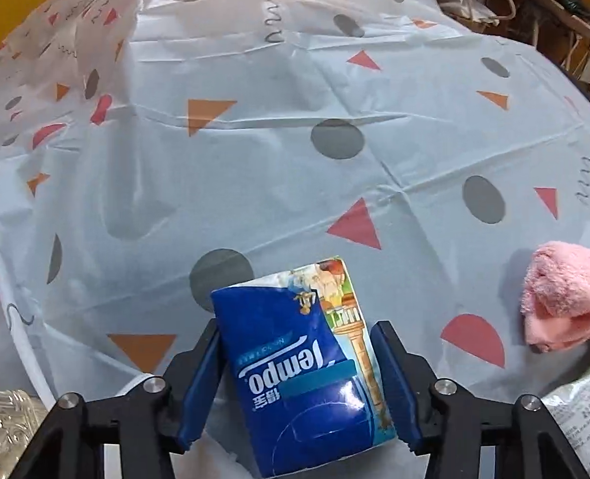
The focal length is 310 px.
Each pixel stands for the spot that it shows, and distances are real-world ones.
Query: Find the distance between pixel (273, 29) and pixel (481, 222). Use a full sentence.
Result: Between pixel (273, 29) and pixel (481, 222), the distance is 19.2 centimetres.
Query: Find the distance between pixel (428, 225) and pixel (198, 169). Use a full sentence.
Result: Between pixel (428, 225) and pixel (198, 169), the distance is 12.7 centimetres.
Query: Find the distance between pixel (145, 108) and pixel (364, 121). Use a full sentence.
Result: Between pixel (145, 108) and pixel (364, 121), the distance is 13.1 centimetres.
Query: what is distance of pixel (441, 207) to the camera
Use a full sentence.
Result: Pixel (441, 207) is at a depth of 15.4 centimetres.
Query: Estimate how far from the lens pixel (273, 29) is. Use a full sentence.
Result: From the viewpoint of this photo, pixel (273, 29) is 18.7 centimetres away.
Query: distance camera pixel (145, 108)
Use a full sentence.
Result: Looking through the camera, pixel (145, 108) is about 14.8 centimetres away.
